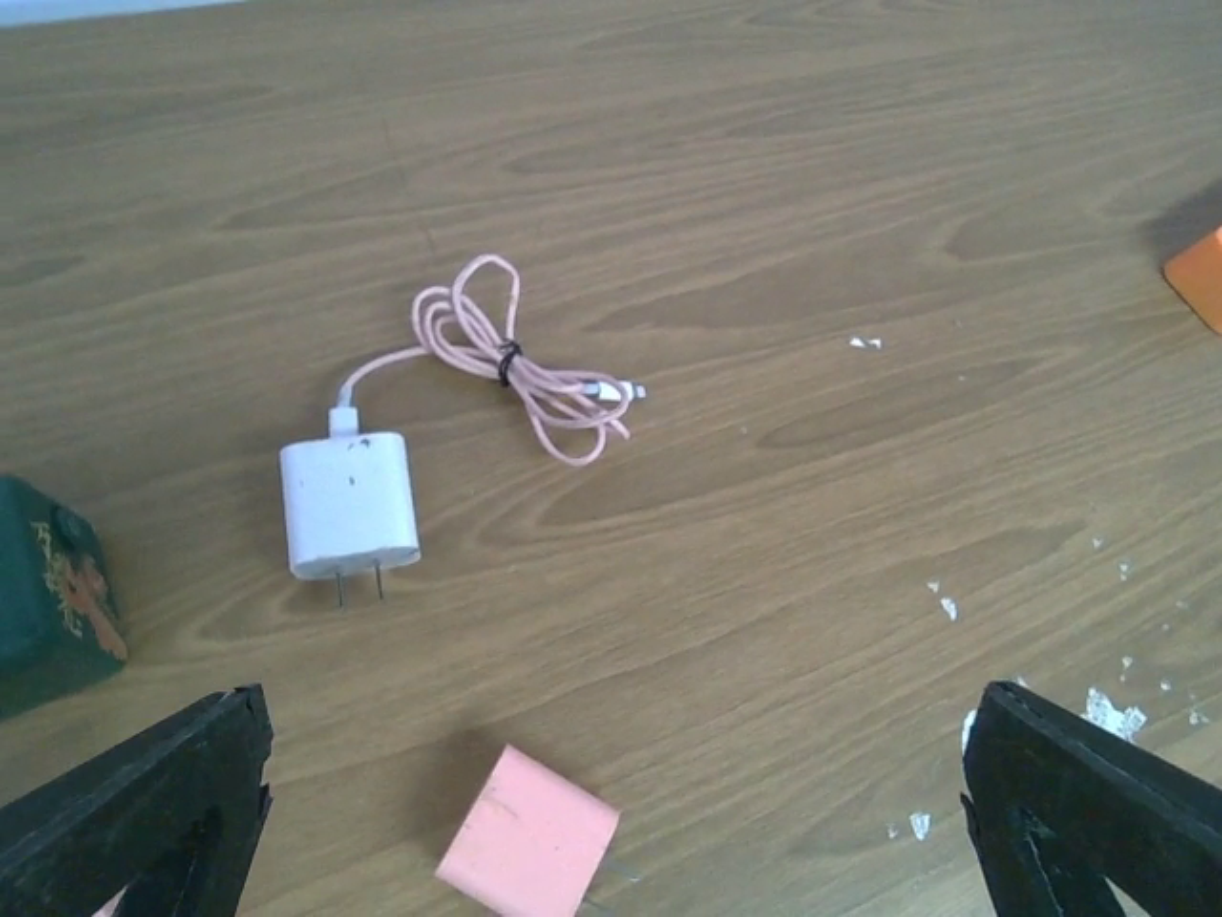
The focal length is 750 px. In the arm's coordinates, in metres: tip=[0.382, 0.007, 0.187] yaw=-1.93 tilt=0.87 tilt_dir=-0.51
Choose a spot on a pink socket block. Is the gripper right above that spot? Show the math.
Pink socket block: pixel (531, 841)
Where the gripper would land: (530, 767)
Gap right in the picture ≈ 0.001 m
Gap up in the picture ≈ -0.020 m
Picture right, in the arm's axes = (cos(yaw), sin(yaw)) = (cos(-1.93), sin(-1.93)) = (-0.352, -0.936)
Picture up, in the arm's axes = (-sin(yaw), cos(yaw)) = (0.936, -0.352)
Move = gap right × picture right + gap up × picture up = 0.001 × (-0.352, -0.936) + (-0.020) × (0.936, -0.352) = (-0.019, 0.006) m
Target = tip + move = (0.382, 0.007) + (-0.019, 0.006) = (0.363, 0.013) m
Length of the move = √((-0.019)² + 0.006²) = 0.01992 m
Lined up (within 0.02 m)? 0.01992 < 0.02, so yes
